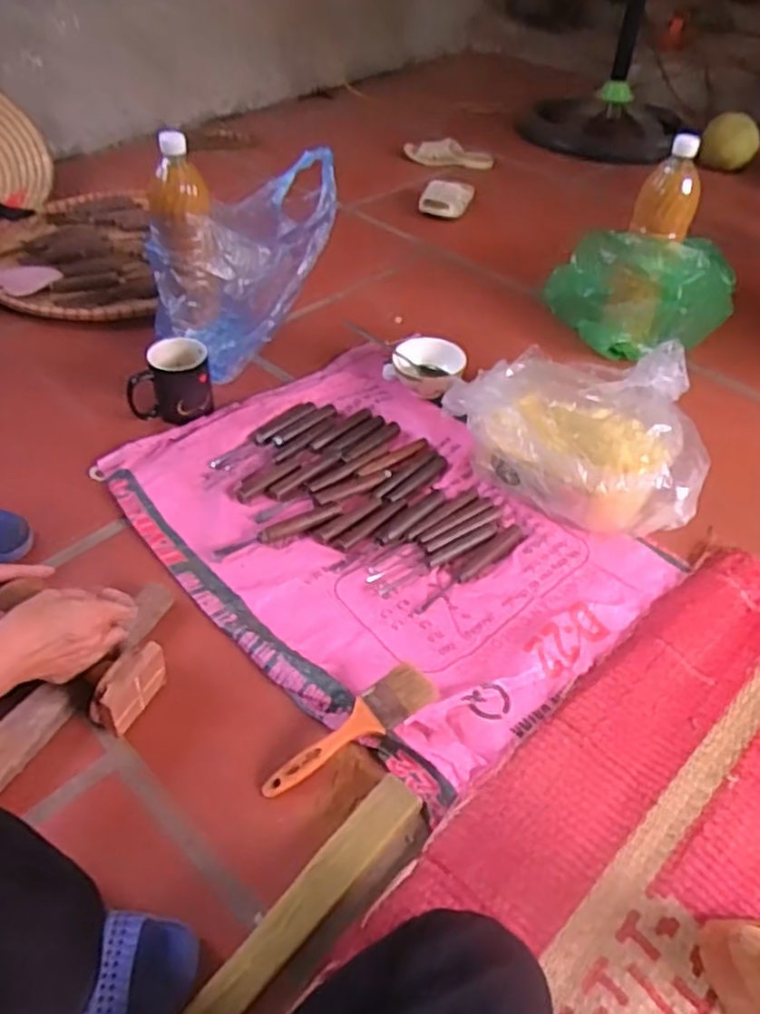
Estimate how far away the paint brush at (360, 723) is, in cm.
68.6
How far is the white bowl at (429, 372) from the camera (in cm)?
107.9
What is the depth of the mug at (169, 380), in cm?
101.0
